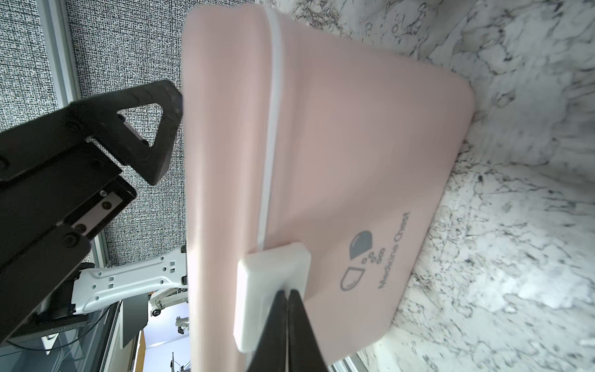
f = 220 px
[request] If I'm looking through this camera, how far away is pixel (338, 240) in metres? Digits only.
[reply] 0.116
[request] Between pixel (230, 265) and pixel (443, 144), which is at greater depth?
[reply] pixel (443, 144)
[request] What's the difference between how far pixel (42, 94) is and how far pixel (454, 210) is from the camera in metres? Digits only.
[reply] 0.293
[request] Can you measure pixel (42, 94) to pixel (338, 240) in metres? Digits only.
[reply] 0.687
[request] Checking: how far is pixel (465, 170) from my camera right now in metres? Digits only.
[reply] 0.142
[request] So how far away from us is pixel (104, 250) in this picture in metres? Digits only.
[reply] 0.593
